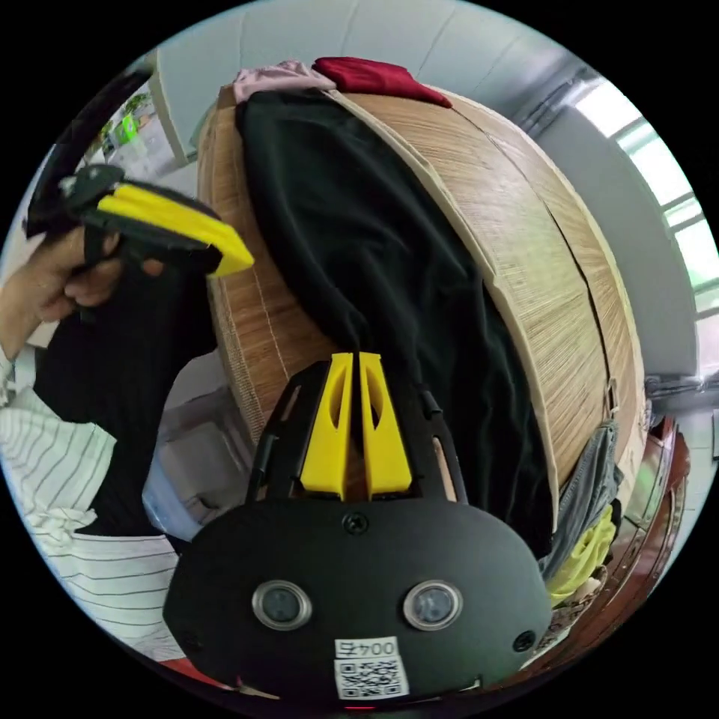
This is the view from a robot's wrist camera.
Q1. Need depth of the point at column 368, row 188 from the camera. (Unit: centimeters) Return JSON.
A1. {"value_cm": 20.2}

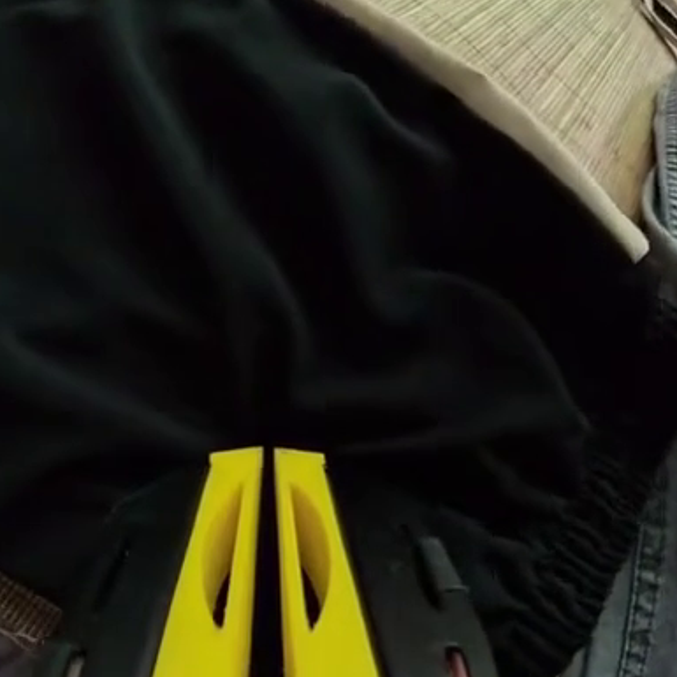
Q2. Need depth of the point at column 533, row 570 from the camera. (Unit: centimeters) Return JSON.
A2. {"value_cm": 16.0}

